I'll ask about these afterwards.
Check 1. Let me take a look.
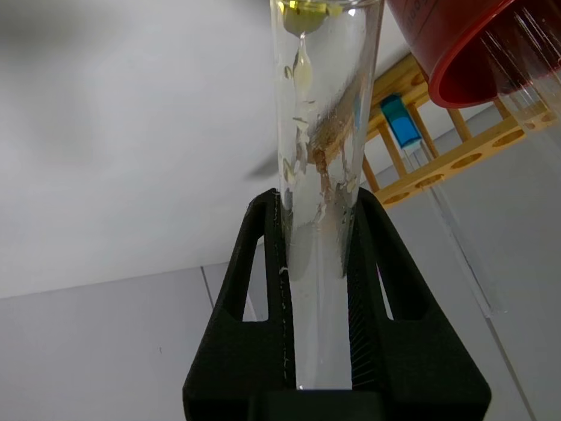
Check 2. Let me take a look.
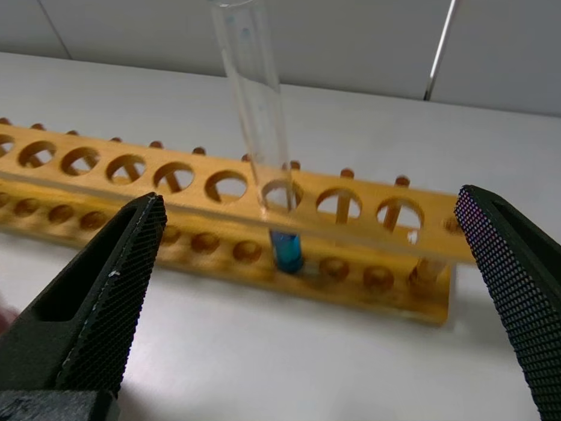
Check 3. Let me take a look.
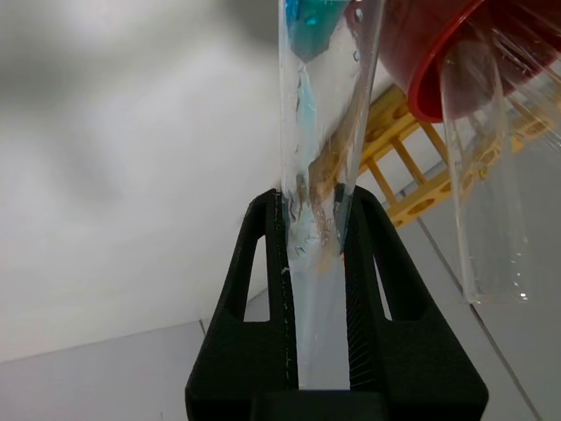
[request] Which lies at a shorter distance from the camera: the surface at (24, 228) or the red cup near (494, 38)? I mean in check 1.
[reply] The red cup near (494, 38).
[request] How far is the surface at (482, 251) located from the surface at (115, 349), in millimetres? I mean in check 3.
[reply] About 599 mm.
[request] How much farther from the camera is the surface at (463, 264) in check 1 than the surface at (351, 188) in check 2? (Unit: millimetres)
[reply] 271 mm.
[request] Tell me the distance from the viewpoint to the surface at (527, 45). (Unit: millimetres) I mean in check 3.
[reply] About 155 mm.
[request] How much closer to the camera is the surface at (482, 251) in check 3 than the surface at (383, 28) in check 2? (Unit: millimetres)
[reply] 215 mm.
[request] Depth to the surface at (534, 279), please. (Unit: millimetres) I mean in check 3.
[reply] About 415 mm.
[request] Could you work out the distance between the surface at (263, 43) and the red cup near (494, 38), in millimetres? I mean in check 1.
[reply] About 119 mm.
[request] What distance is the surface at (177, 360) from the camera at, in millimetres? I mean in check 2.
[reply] About 239 mm.
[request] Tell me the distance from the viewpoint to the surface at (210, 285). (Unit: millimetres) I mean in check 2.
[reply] About 268 mm.
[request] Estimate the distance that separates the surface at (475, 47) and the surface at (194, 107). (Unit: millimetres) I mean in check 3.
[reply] About 159 mm.
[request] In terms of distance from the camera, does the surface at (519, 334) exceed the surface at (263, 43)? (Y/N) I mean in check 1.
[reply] Y.
